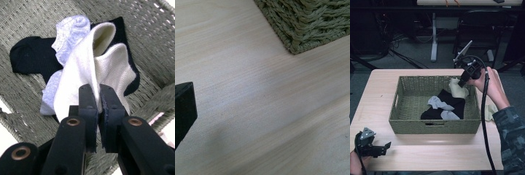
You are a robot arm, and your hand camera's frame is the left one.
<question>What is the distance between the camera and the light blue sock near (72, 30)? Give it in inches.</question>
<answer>11.7 inches.</answer>
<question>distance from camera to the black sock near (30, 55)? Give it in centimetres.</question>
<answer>30.8 centimetres.</answer>
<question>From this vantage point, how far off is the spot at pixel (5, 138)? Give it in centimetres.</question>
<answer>32.2 centimetres.</answer>
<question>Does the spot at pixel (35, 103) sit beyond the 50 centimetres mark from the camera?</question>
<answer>No.</answer>
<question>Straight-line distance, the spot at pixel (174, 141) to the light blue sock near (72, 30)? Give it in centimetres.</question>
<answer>29.0 centimetres.</answer>
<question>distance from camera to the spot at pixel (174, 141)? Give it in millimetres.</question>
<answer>314 millimetres.</answer>
